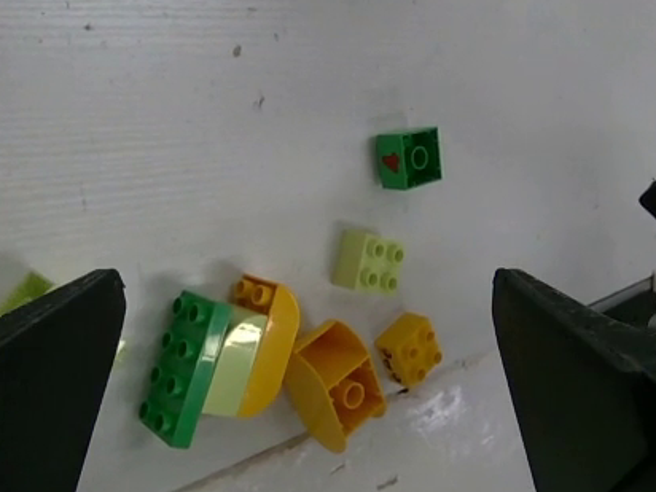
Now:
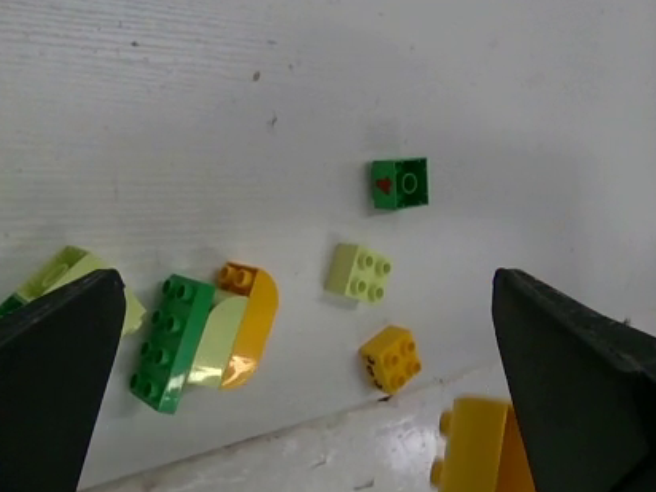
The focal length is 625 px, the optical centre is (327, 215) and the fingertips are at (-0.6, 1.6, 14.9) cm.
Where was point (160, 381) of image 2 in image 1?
[173, 412]
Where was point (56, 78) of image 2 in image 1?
out of view
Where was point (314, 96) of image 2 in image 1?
[305, 68]
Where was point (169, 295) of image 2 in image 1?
[180, 316]
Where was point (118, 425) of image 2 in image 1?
[124, 459]
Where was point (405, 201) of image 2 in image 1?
[415, 178]
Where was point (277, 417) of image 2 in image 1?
[291, 427]
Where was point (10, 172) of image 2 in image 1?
out of view
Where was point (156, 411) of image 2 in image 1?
[170, 446]
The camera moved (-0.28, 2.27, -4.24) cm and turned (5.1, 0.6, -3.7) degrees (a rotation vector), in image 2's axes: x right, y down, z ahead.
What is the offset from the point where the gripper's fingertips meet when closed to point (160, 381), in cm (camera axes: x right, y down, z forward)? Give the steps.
Match in image 1: (173, 412)
Lens distortion: small
With the camera's turn undone = (173, 412) rotated by (-5.1, -0.6, 3.7) degrees = (146, 465)
Parallax in y = 465 - 381 = 84 px
Pixels from centre = 465 - 215 = 250 px
Depth = (focal length · move down - pixels from centre · move ahead) / parallax = (625 · 2.27 - 250 · (-4.24)) / 84 = (1418.75 - (-1060)) / 84 = 2478.75 / 84 = 29.5 cm
Right of the camera = (x - centre x) · depth / focal length = (160 - 327) · 29.5 / 625 = -7.9 cm
Down from the camera = (y - centre y) · depth / focal length = (381 - 215) · 29.5 / 625 = 7.8 cm
From the fingertips = (right, down, depth) - fingertips = (-7.9, 7.8, 29.5) - (-0.6, 1.6, 14.9) = (-7.3, 6.2, 14.6) cm
Between the fingers? no
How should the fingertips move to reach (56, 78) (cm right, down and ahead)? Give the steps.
Match in image 1: out of view, so can't triangulate
Estimated depth ≈ 27.9 cm
Right of the camera = (x - centre x) · depth / focal length = (56 - 327) · 27.9 / 625 = -12.1 cm
Down from the camera = (y - centre y) · depth / focal length = (78 - 215) · 27.9 / 625 = -6.1 cm
From the fingertips = (right, down, depth) - fingertips = (-12.1, -6.1, 27.9) - (-0.6, 1.6, 14.9) = (-11.5, -7.7, 13.0) cm
Between the fingers? no
